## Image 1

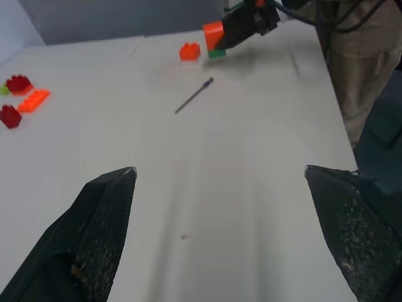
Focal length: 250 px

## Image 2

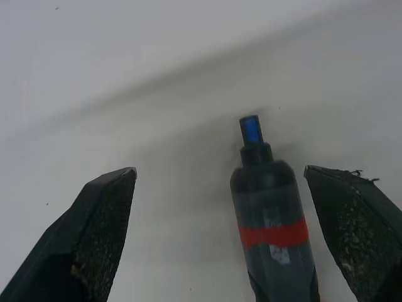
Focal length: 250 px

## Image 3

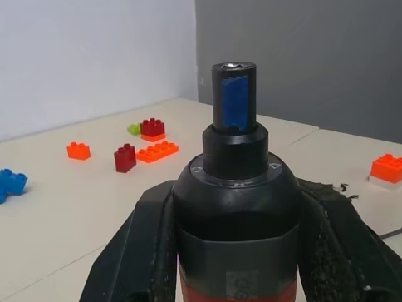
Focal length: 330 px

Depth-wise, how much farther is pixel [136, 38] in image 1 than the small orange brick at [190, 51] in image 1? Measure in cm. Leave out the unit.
18.5
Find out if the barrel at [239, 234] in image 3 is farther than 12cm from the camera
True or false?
False
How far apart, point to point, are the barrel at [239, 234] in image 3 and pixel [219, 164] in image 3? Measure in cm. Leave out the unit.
1.7
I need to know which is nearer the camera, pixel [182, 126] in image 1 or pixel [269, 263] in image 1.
pixel [269, 263] in image 1
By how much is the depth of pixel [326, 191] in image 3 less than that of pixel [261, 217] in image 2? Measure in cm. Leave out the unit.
4.6
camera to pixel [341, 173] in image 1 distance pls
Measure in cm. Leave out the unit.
8.2
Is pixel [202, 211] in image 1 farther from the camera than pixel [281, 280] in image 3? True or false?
True
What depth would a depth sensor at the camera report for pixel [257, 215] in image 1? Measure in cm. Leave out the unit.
24.7
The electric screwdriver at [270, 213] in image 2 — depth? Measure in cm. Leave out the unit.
12.4
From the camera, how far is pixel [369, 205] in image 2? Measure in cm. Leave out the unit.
6.5
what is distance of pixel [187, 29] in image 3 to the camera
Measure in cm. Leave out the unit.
91.0
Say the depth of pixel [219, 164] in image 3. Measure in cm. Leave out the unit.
7.7
